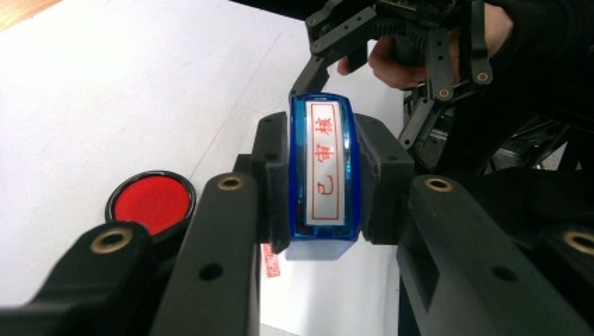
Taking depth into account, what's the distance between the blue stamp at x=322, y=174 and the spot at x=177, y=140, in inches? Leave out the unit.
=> 9.5
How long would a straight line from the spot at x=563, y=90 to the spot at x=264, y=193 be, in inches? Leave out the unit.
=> 14.7
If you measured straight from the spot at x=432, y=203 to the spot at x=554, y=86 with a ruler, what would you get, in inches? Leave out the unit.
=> 13.6
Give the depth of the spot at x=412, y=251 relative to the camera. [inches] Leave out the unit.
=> 3.2
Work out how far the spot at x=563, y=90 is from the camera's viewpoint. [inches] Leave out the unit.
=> 12.2
